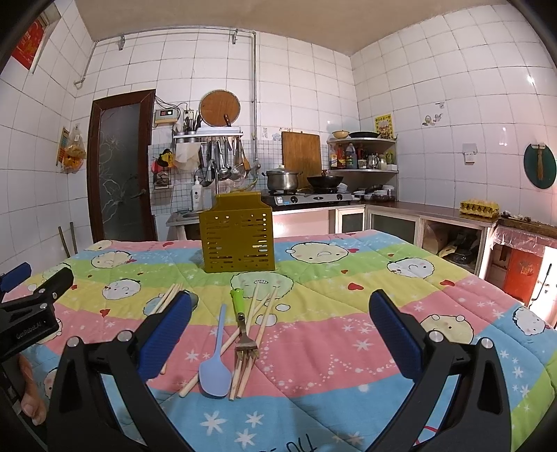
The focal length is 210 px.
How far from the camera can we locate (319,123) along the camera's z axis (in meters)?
2.10

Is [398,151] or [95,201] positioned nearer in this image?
[95,201]

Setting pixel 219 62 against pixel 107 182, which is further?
pixel 219 62

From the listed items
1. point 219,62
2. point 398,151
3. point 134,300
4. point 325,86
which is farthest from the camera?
point 325,86

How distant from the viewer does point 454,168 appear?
1.35 metres

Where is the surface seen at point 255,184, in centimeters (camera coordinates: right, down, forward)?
(-21.5, -38.9, 189.1)

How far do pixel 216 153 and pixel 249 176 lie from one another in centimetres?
37.1

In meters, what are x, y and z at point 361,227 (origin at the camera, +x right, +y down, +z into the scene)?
(0.712, -0.008, 1.768)

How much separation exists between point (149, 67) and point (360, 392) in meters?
2.38

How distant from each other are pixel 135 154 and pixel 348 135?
206.6 centimetres

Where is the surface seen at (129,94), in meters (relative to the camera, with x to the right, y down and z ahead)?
(-1.349, -1.210, 1.289)

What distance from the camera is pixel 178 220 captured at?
1.19 m

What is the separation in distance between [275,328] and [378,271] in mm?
238

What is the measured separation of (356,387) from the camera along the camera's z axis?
0.480 feet

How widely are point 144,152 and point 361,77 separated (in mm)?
2594

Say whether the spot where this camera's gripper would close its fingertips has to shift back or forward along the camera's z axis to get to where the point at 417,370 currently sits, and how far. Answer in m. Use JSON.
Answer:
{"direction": "back", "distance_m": 0.077}

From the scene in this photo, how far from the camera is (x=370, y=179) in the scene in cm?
225.0

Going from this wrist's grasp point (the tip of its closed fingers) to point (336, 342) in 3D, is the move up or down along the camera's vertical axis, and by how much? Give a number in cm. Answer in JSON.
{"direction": "down", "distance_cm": 9.5}

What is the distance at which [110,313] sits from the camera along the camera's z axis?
250 mm

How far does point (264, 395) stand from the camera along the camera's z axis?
0.493 ft

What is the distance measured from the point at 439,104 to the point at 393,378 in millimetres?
2204

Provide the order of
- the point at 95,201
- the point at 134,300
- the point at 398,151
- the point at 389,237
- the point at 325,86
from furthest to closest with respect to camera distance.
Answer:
the point at 325,86 → the point at 398,151 → the point at 95,201 → the point at 389,237 → the point at 134,300

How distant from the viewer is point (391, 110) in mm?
1840

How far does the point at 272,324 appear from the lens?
0.26m

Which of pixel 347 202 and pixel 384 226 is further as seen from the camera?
pixel 347 202

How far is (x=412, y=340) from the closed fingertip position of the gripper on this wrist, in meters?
0.08

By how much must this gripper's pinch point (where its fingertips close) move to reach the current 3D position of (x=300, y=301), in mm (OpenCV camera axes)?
(32, 76, 185)
